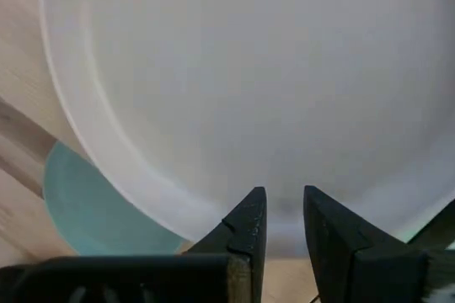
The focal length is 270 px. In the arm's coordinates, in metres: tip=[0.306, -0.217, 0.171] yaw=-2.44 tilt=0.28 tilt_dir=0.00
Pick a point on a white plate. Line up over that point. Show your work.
White plate: at (350, 97)
Where the gripper would land: (290, 185)
Gap right in the picture ≈ 0.025 m
Gap up in the picture ≈ 0.040 m
Picture right, in the arm's axes = (cos(yaw), sin(yaw)) = (cos(-2.44), sin(-2.44)) = (-0.764, -0.645)
Picture up, in the arm's axes = (-sin(yaw), cos(yaw)) = (0.645, -0.764)
Move = gap right × picture right + gap up × picture up = 0.025 × (-0.764, -0.645) + 0.040 × (0.645, -0.764) = (0.007, -0.047) m
Goal = tip + move = (0.306, -0.217) + (0.007, -0.047) = (0.313, -0.264) m
Distance to move = √(0.007² + (-0.047)²) = 0.048 m
Already lined up (within 0.02 m)? 0.048 ≥ 0.02, so no
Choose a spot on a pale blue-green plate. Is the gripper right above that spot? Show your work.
Pale blue-green plate: at (104, 226)
Where the gripper would land: (290, 185)
Gap right in the picture ≈ -0.252 m
Gap up in the picture ≈ -0.120 m
Picture right, in the arm's axes = (cos(yaw), sin(yaw)) = (cos(-2.44), sin(-2.44)) = (-0.764, -0.645)
Picture up, in the arm's axes = (-sin(yaw), cos(yaw)) = (0.645, -0.764)
Move = gap right × picture right + gap up × picture up = -0.252 × (-0.764, -0.645) + (-0.120) × (0.645, -0.764) = (0.115, 0.254) m
Goal = tip + move = (0.306, -0.217) + (0.115, 0.254) = (0.421, 0.037) m
Distance to move = √(0.115² + 0.254²) = 0.279 m
Lined up (within 0.02 m)? 0.279 ≥ 0.02, so no
